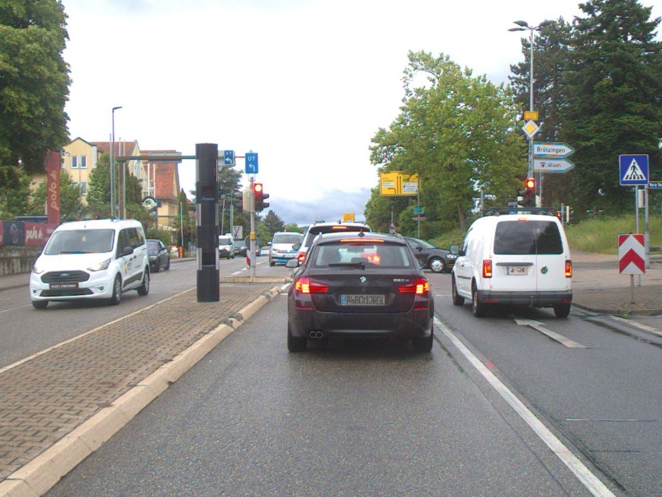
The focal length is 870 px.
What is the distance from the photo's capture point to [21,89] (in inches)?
1683

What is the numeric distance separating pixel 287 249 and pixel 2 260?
14.1 meters

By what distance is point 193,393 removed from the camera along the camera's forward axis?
850cm

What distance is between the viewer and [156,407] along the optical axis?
25.3 ft

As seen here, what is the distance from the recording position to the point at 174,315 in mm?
14928

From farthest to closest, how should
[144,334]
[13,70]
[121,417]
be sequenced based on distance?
[13,70] → [144,334] → [121,417]

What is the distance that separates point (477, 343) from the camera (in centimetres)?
1211

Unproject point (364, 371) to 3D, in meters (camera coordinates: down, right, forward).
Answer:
(1.31, 0.37, 9.74)

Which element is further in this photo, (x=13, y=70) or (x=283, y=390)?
(x=13, y=70)

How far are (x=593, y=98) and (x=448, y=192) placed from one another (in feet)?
46.7

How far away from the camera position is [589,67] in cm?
6449

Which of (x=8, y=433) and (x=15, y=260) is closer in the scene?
(x=8, y=433)

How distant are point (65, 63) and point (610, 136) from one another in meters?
37.7

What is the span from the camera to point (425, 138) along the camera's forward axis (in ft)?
206

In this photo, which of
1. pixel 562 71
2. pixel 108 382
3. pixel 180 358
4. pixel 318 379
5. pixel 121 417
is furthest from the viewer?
pixel 562 71

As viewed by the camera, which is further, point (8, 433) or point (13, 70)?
point (13, 70)

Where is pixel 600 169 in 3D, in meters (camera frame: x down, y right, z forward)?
(-5.55, 19.85, 63.42)

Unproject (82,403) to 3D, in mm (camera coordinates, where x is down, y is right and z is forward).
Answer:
(1214, -2045, 7314)

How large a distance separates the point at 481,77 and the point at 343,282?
5086 cm

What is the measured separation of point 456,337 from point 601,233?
44748mm

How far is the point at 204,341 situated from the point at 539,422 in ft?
17.9

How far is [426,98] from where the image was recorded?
60670 mm

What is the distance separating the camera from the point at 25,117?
41.5 metres
